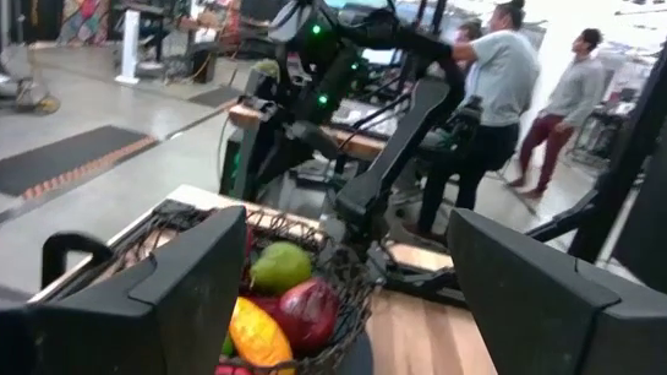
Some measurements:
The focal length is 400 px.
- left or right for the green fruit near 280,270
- left
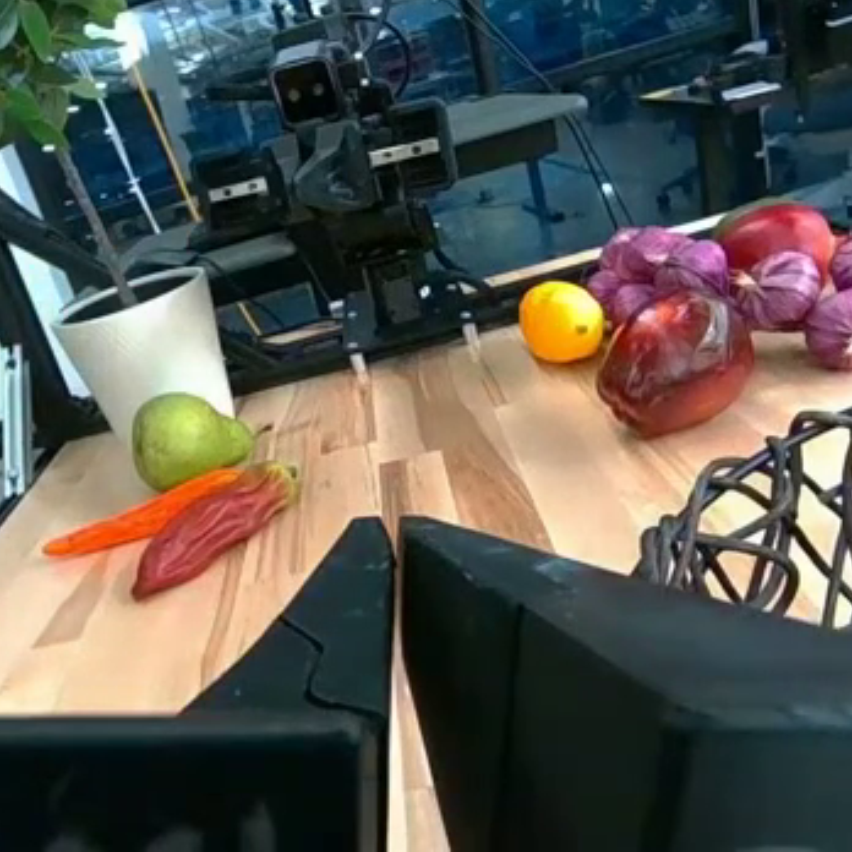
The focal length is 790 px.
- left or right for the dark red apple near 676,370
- right
